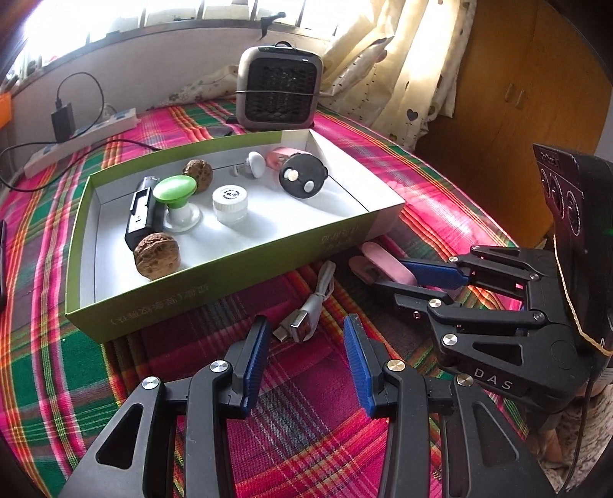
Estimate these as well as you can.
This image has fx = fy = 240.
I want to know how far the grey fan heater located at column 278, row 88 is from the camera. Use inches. 10.1 inches
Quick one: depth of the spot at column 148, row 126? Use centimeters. 28.6 centimeters
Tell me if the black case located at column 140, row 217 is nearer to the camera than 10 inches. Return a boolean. true
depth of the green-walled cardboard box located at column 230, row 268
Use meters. 0.115 meters
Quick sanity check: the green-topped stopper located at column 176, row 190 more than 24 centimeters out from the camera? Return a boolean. false
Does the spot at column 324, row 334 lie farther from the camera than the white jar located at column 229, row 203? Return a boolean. false
